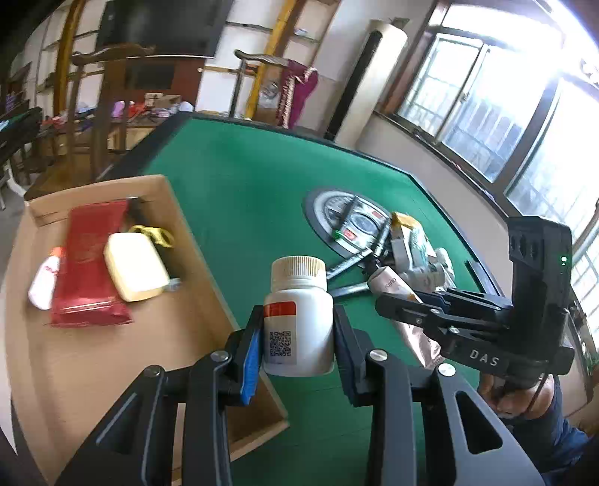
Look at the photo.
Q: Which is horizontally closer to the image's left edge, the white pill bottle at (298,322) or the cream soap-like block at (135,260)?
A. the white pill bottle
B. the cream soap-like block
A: B
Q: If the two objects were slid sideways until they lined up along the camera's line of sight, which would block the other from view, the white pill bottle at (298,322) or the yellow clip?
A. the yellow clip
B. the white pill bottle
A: B
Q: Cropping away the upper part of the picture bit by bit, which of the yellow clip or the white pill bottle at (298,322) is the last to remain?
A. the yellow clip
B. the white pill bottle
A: B
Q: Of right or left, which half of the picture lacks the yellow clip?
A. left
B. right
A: B
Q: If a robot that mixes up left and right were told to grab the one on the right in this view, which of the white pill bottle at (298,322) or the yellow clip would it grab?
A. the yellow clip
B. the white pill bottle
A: A
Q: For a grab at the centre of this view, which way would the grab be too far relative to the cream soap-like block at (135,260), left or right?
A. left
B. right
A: B
